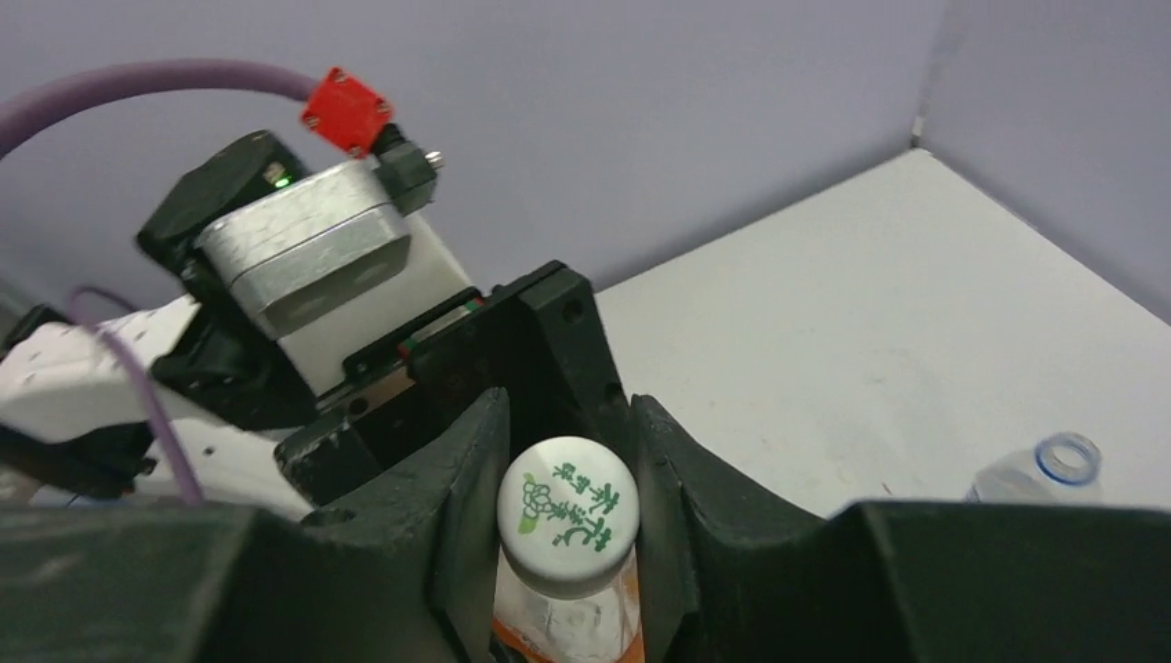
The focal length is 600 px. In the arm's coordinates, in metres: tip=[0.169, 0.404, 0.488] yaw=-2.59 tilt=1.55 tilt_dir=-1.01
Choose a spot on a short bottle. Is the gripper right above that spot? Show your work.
Short bottle: pixel (566, 500)
Spot straight below the gripper: below the picture
Error right in the picture: about 0.003 m
Error up in the picture: about -0.031 m (as if seen from straight overhead; perspective puts the point's pixel above the landing spot)
Picture right, in the arm's axes = (cos(yaw), sin(yaw)) = (cos(-2.59), sin(-2.59)) = (-0.852, -0.524)
Picture up, in the arm's axes = (-sin(yaw), cos(yaw)) = (0.524, -0.852)
Move = error right * picture right + error up * picture up = 0.003 * (-0.852, -0.524) + (-0.031) * (0.524, -0.852) = (-0.019, 0.025) m
Target = tip + move = (0.169, 0.404) + (-0.019, 0.025) = (0.150, 0.429) m
Distance to move = sqrt((-0.019)^2 + 0.025^2) = 0.031 m
Lined up (within 0.02 m)? 0.031 >= 0.02, so no
